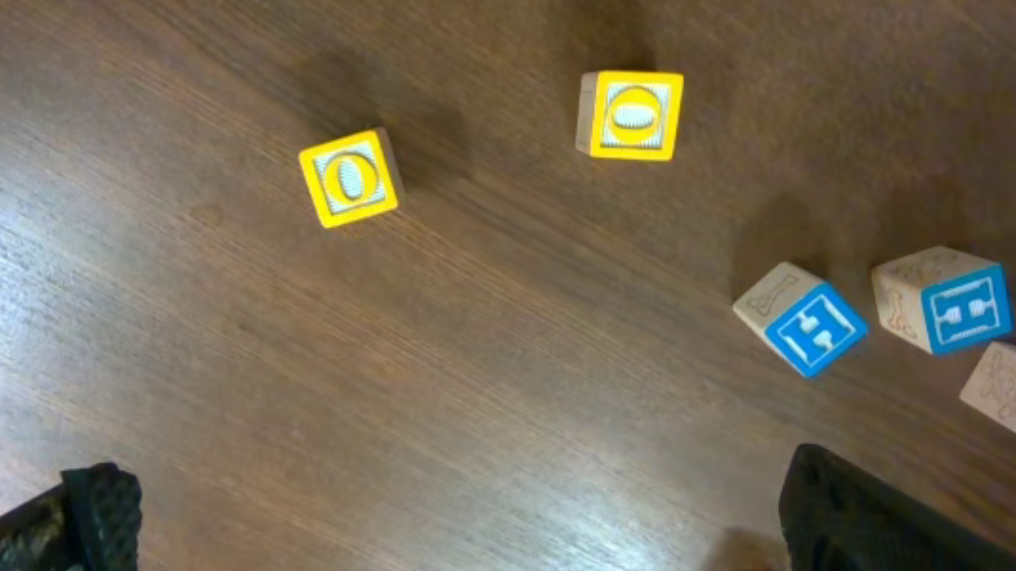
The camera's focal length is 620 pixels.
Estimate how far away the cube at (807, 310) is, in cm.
23.2
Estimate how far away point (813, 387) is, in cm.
28.0
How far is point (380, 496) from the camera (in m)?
0.304
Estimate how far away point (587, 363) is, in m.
0.280
